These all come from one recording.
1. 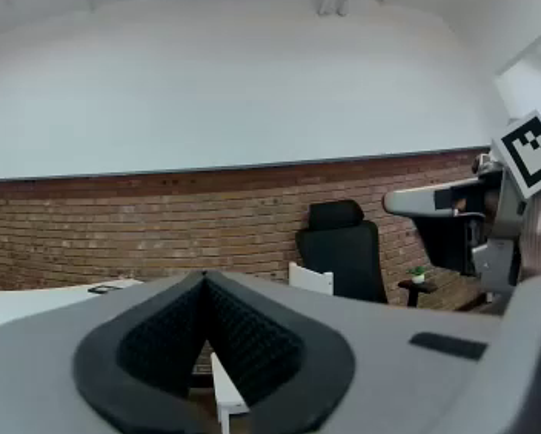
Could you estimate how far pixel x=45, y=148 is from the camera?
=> It's about 3.5 ft away.
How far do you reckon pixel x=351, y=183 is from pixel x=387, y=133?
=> Approximately 1.6 ft.
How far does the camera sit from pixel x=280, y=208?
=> The depth is 5.1 ft.
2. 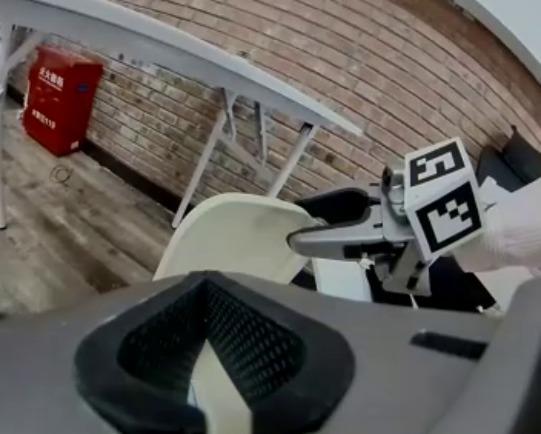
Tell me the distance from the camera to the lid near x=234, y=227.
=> It's about 0.9 ft away.
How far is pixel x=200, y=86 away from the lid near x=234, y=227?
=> Somewhere around 2.7 ft.
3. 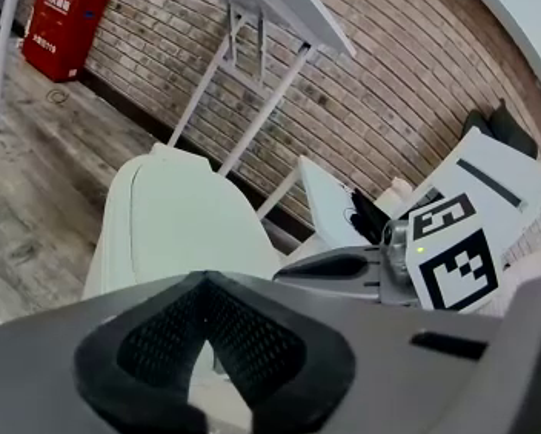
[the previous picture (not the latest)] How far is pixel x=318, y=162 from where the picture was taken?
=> The depth is 3.2 ft.
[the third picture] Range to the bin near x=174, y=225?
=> That's 0.8 ft.
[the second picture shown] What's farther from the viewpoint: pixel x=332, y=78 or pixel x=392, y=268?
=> Pixel x=332, y=78 is the farther one.
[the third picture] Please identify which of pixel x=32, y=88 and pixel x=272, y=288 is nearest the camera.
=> Closer: pixel x=272, y=288
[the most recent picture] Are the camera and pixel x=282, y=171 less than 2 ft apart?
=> no
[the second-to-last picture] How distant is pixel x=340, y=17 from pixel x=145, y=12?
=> It comes to 2.8 ft.
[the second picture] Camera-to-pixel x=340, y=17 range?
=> Estimated at 2.3 ft.
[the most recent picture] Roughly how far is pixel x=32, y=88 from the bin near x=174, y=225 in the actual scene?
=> Looks like 3.8 ft.
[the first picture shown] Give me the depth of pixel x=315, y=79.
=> It's roughly 5.0 ft from the lens.
